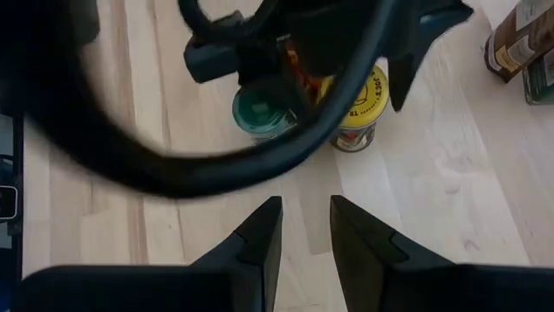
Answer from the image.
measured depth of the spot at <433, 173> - 276 millimeters.
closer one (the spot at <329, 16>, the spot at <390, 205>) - The spot at <329, 16>.
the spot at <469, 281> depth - 38 millimeters.
